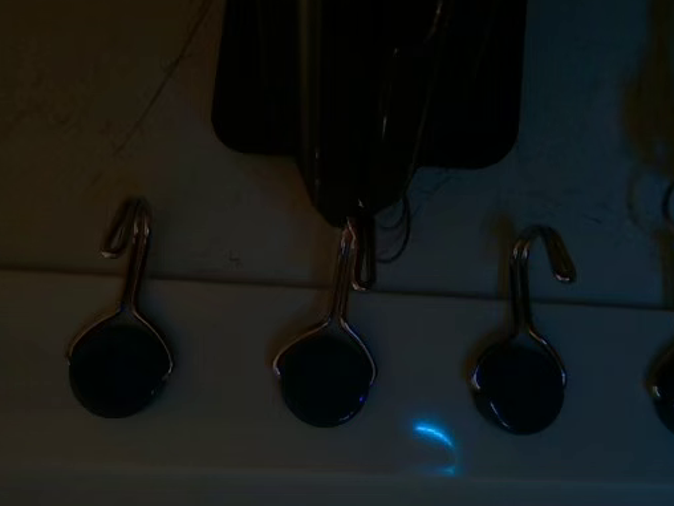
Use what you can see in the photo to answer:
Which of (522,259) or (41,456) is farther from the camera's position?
(522,259)

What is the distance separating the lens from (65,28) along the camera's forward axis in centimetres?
11.4

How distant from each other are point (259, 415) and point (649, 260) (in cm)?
9.2

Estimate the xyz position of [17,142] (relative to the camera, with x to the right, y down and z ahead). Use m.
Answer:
(-0.068, -0.023, 0.108)

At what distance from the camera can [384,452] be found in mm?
107

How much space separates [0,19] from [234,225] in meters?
0.069

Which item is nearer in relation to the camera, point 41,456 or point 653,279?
point 41,456

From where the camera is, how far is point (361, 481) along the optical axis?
105 mm

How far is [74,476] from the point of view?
98 millimetres

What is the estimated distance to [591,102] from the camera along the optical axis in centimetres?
12.7

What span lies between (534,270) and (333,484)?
2.47 inches

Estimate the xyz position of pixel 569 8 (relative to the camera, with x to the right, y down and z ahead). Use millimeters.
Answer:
(55, -58, 130)

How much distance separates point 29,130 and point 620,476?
14.6 centimetres

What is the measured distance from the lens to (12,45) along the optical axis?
112mm

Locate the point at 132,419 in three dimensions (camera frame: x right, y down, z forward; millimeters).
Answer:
(-41, 33, 101)

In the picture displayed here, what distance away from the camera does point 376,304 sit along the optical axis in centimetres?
11.1

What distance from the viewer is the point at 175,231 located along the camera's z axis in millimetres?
109

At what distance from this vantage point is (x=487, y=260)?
0.382 ft

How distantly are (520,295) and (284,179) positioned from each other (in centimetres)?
5.7

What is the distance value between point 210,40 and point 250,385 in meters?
0.076
